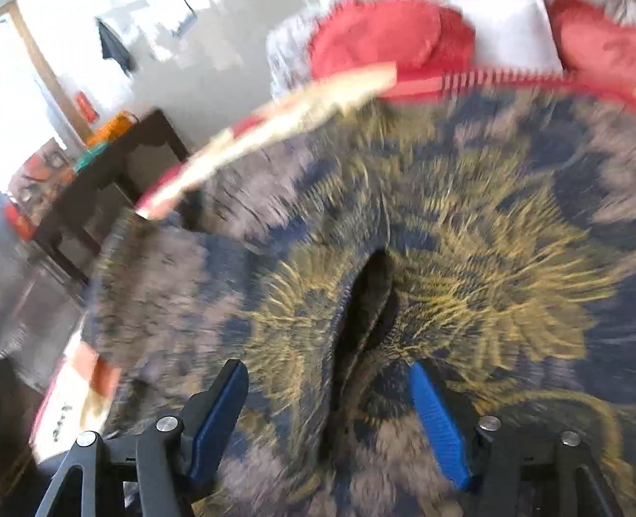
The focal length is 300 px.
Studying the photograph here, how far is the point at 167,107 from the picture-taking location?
4.737 ft

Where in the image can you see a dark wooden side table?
(99,184)

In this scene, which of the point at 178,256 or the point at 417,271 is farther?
the point at 178,256

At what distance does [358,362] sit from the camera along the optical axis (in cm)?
13.4

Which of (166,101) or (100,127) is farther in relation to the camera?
(100,127)

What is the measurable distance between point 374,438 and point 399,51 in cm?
61.4

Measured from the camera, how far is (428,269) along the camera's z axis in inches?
5.72

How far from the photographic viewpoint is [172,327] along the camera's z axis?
20.1 centimetres

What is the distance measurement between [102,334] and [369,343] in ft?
0.775

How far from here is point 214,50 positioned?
3.623 ft

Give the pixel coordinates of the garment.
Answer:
(499, 262)

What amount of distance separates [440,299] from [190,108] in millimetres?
1728

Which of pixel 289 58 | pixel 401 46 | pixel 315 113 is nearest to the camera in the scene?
pixel 315 113

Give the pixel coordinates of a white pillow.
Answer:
(509, 27)

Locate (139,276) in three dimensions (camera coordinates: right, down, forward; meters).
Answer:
(-0.164, 0.013, 0.240)

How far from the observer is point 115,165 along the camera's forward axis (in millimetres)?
1339

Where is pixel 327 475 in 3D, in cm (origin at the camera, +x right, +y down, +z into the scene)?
(0.4, 9.7, 10.9)

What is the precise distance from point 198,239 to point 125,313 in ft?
0.318

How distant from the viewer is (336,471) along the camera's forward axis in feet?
0.357

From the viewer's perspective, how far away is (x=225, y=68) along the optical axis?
117.2cm
